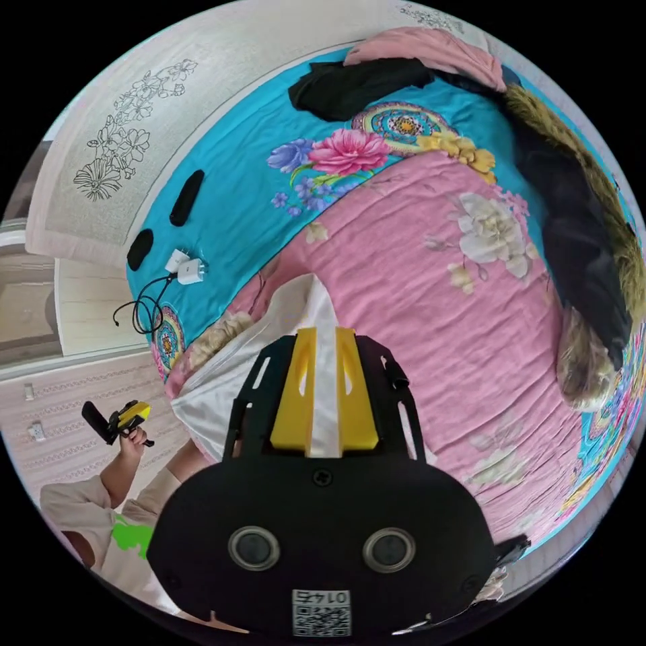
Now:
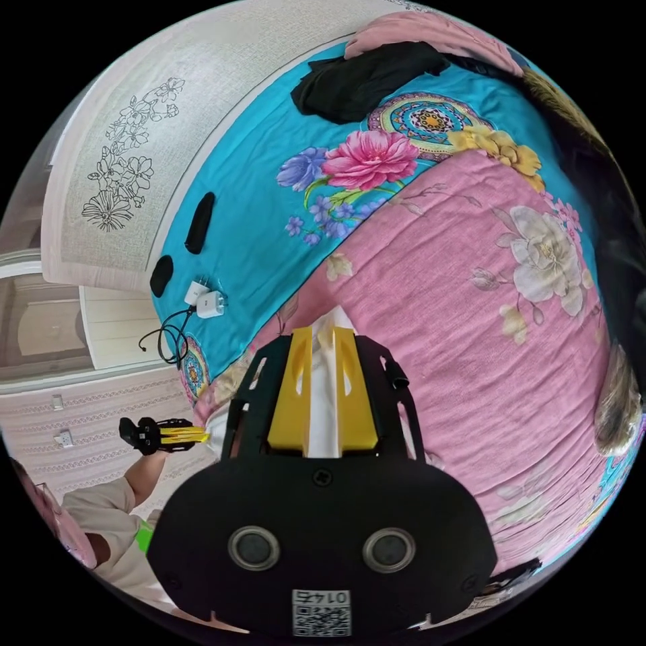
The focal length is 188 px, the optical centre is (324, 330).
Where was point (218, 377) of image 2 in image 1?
[194, 341]
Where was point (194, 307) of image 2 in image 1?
[174, 273]
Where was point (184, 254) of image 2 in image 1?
[166, 227]
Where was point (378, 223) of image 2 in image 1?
[351, 201]
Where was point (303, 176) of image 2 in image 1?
[291, 161]
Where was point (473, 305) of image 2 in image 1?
[425, 262]
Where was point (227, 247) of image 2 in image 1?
[213, 219]
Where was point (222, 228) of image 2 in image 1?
[209, 202]
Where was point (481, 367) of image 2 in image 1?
[435, 312]
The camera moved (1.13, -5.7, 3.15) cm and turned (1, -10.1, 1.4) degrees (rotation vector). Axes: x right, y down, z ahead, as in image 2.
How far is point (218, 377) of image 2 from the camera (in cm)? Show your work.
Same point in image 1: (194, 341)
Lens distortion: too large to triangulate
Estimated depth ≈ 32.8 cm
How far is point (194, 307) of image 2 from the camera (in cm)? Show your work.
Same point in image 1: (174, 273)
Lens distortion: too large to triangulate
Estimated depth ≈ 33.5 cm
